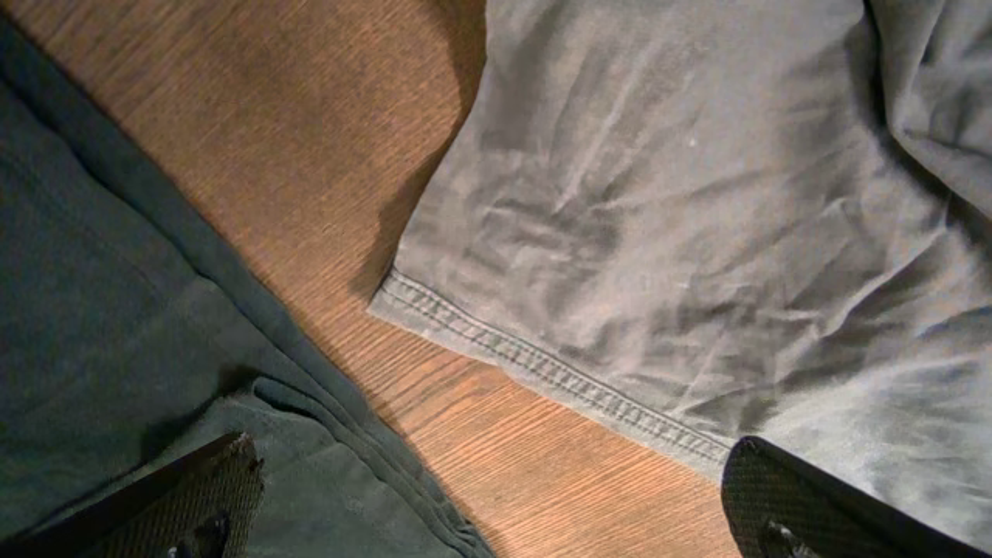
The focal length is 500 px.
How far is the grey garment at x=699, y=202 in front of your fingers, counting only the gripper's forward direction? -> About 8.2 centimetres, forward only.
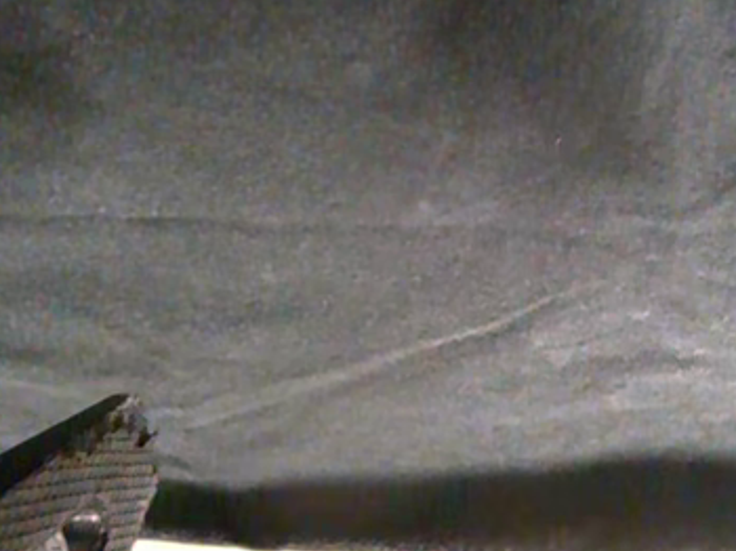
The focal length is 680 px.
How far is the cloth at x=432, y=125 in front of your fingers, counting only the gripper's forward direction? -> About 4.3 centimetres, forward only.
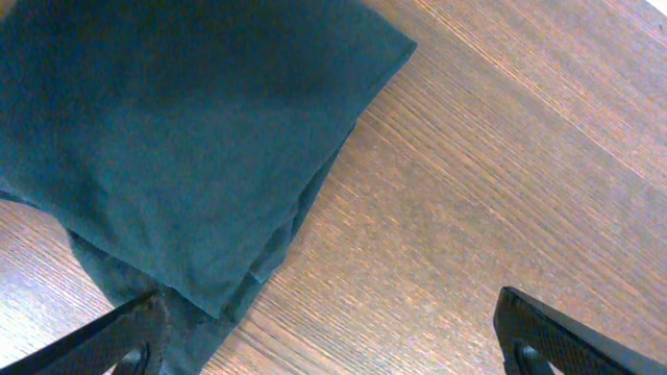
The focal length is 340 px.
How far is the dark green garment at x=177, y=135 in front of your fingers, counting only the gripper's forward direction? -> About 13.3 centimetres, forward only.
